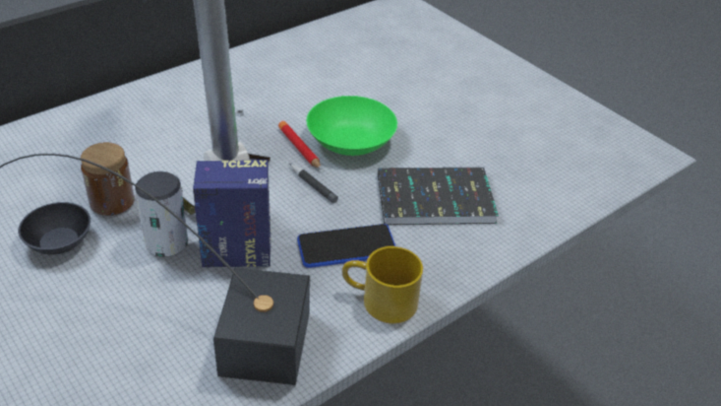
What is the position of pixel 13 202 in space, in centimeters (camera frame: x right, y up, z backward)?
(-56.7, 0.1, -129.2)

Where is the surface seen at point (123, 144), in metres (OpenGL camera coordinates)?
(-0.425, 0.105, -1.421)

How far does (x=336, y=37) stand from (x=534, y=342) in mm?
1008

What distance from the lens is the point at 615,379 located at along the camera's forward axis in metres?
2.097

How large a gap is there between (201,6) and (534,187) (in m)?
0.654

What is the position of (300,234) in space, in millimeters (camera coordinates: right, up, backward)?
(-95, -49, -1256)

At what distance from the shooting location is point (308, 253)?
1223 mm

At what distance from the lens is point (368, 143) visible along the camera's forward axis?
1450mm

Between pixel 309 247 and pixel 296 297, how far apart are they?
18.3 centimetres

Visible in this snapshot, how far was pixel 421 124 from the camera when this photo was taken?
1.508m

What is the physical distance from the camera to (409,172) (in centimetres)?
136.9

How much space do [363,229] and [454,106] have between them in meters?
0.409

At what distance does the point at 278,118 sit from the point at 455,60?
428 mm

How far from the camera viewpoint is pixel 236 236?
3.822ft

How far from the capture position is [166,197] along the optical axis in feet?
3.738

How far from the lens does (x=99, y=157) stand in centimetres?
122.9

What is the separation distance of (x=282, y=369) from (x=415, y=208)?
0.391 metres

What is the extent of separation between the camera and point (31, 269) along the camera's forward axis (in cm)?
118.3
